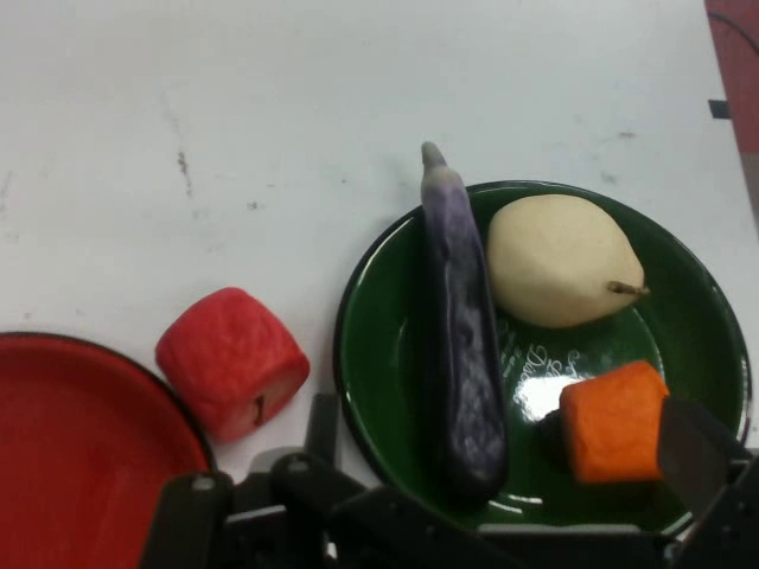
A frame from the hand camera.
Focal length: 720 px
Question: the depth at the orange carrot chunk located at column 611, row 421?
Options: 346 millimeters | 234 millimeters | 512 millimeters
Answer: 346 millimeters

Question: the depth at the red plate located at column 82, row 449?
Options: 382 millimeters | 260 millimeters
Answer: 382 millimeters

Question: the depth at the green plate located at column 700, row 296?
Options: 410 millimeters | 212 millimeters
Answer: 410 millimeters

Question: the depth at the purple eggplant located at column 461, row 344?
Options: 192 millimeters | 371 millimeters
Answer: 371 millimeters

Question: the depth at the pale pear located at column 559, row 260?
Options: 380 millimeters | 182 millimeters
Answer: 380 millimeters

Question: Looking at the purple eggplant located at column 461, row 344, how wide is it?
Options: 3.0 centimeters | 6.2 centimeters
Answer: 3.0 centimeters

